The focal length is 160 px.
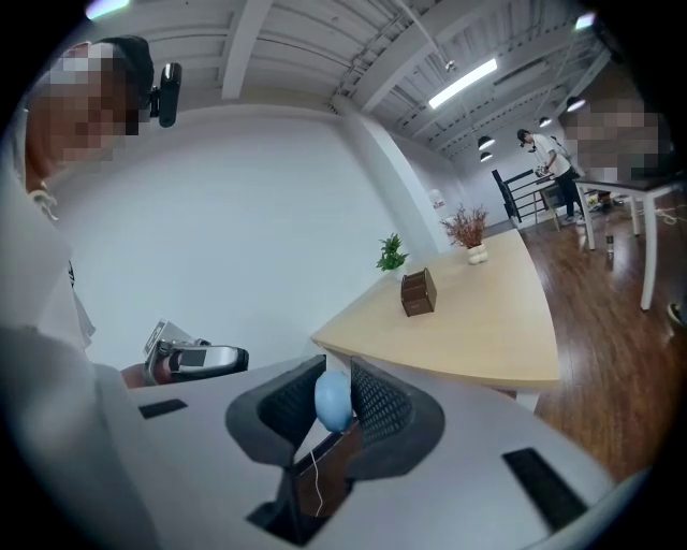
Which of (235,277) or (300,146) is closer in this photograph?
(235,277)

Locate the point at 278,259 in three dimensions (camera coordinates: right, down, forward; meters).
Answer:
(-0.372, -0.097, 0.910)

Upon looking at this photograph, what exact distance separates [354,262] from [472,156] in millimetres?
6028

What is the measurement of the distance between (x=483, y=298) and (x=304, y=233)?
99.4 centimetres

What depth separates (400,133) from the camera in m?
2.474

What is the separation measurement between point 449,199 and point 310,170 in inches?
136.12

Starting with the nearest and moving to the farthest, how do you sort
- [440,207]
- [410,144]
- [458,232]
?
[458,232]
[440,207]
[410,144]

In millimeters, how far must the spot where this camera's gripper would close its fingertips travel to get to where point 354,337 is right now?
573

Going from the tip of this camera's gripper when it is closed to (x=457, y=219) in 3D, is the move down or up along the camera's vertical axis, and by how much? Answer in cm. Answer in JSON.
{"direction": "up", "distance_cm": 28.9}

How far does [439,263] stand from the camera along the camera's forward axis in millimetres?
881

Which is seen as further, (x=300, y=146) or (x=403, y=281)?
(x=300, y=146)

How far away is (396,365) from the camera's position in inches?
15.30

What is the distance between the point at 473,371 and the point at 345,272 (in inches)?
38.22

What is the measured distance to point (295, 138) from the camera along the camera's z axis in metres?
1.155

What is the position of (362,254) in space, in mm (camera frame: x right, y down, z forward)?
(163, -176, 1281)

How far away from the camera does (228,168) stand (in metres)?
0.809

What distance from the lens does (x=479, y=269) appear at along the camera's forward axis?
21.96 inches

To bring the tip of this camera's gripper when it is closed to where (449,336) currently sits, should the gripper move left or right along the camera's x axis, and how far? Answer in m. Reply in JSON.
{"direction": "right", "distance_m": 0.285}

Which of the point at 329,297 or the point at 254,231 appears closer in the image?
the point at 254,231

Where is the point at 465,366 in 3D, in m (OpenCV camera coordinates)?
(0.250, 0.184, 0.255)

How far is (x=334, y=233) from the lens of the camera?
3.836 ft

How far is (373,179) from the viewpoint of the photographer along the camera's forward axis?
1.611 meters

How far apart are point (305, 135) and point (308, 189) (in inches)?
26.82

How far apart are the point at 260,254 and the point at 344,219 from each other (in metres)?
0.703

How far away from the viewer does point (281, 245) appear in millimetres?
935

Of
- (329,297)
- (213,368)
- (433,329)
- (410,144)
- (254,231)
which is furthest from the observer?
(410,144)

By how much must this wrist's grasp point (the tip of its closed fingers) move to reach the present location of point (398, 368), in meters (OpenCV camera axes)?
(0.159, 0.196, 0.279)
